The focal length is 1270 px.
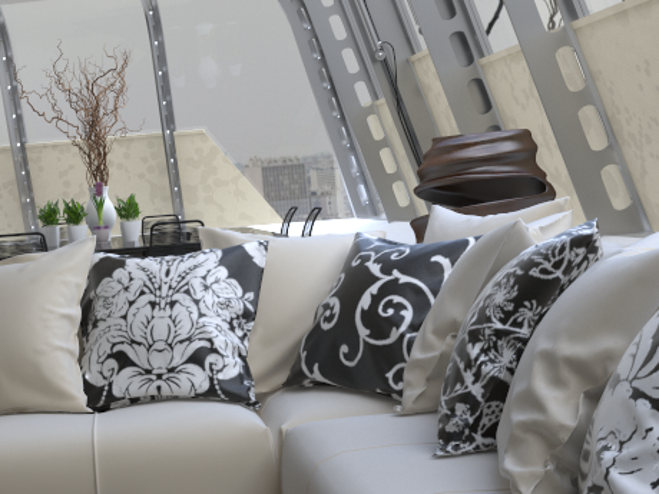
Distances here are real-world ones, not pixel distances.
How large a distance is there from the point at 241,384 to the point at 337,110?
8922 mm

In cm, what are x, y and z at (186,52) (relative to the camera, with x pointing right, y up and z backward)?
(-138, 190, -1225)

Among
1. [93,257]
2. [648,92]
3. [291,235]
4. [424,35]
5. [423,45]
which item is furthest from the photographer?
[291,235]

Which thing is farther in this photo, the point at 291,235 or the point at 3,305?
the point at 291,235

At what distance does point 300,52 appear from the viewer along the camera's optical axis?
11.9 meters

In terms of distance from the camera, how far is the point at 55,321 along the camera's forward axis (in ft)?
11.8

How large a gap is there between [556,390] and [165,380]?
4.94ft

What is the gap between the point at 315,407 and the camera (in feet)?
11.1

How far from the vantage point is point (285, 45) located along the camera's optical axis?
12167 mm

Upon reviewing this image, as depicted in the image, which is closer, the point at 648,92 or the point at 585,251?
the point at 585,251

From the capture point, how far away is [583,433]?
2.24 metres

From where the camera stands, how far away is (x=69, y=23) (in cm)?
1218

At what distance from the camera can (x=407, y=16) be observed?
887cm

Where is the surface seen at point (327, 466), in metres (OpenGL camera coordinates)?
(-0.01, -0.47, -2.78)

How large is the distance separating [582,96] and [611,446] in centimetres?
434

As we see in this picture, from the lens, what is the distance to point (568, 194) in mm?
6993

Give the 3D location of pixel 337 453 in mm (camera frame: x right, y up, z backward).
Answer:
(14, -451, -2839)

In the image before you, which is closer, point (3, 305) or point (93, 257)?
point (3, 305)

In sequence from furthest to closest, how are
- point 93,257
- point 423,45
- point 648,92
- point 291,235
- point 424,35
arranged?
1. point 291,235
2. point 423,45
3. point 424,35
4. point 648,92
5. point 93,257

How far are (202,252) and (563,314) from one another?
163 cm

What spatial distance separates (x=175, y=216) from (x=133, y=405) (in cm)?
902

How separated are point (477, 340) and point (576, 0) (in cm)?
363

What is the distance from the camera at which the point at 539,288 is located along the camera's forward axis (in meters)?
2.66
